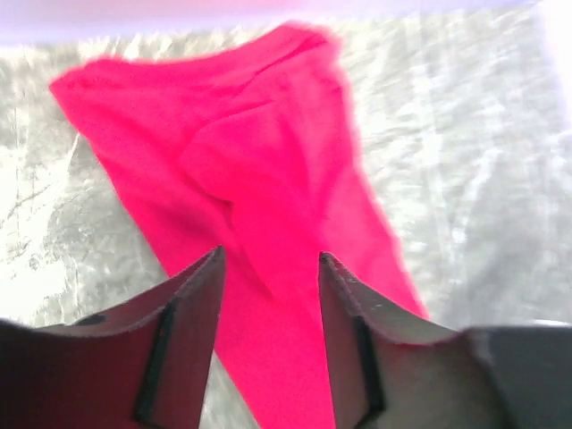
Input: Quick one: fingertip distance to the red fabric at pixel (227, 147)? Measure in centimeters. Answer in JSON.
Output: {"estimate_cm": 14.2}
